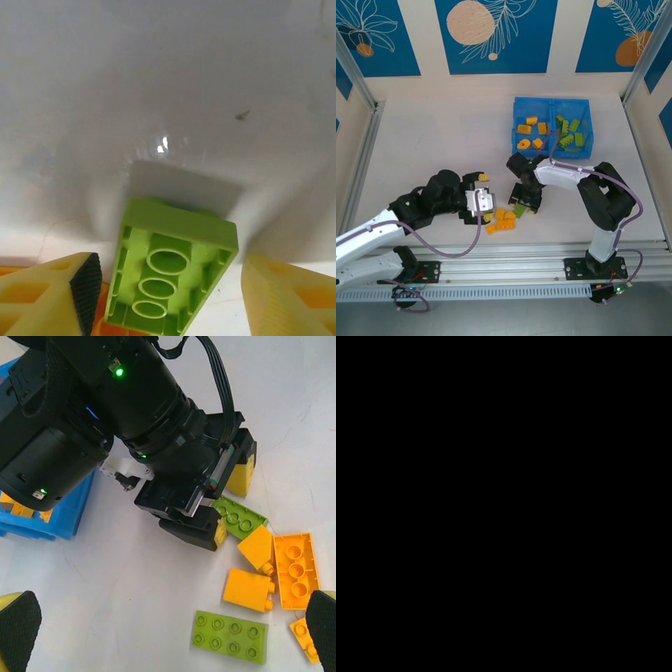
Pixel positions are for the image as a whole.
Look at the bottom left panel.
Query: How wide is the green plate at (230, 638) from the gripper's point of view? Report lengths in mm.
Result: 32 mm
Query: how long the green plate at (230, 638) is? Report lengths in mm.
Result: 65 mm
Query: please estimate depth for the green plate at (230, 638)
Report lengths in mm.
Result: 238 mm
